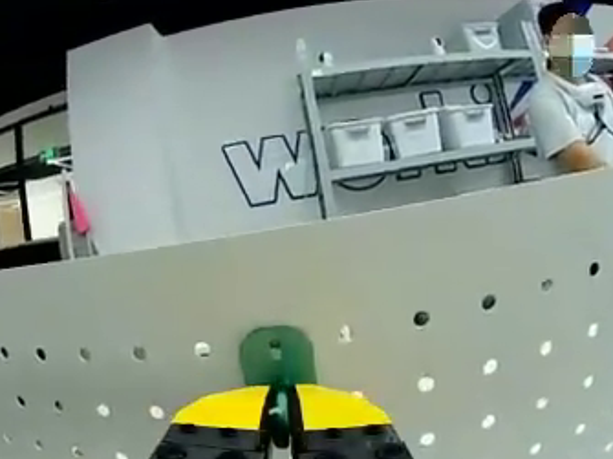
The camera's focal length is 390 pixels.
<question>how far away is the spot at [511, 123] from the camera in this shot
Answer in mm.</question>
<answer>2658 mm</answer>
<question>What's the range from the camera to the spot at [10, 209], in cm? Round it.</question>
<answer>318 cm</answer>
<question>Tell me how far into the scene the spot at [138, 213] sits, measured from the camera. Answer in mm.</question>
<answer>2464 mm</answer>
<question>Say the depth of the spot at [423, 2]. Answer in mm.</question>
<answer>2538 mm</answer>
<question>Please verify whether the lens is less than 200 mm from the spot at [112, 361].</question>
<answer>yep</answer>
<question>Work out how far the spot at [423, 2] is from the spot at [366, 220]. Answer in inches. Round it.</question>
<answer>123 in</answer>
